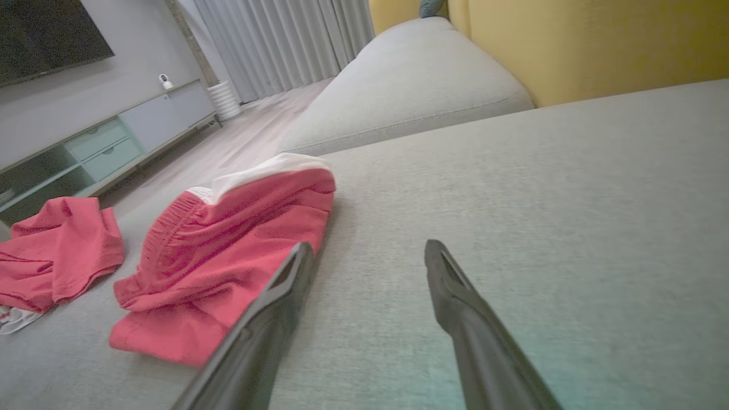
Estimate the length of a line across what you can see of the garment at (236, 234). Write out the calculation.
True size ≈ 18.9 cm
Edges: (120, 349), (314, 158)
Size in pixels = √((314 - 120)² + (349 - 158)²) = 272 px
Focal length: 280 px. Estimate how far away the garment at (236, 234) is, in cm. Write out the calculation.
Distance = focal length · true size / size in pixels = 280 · 18.9 / 272 = 19.5 cm
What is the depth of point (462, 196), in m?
0.218
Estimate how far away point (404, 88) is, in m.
0.609
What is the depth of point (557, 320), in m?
0.132
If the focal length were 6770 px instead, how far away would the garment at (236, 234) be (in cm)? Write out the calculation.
Distance = focal length · true size / size in pixels = 6770 · 18.9 / 272 = 470.4 cm
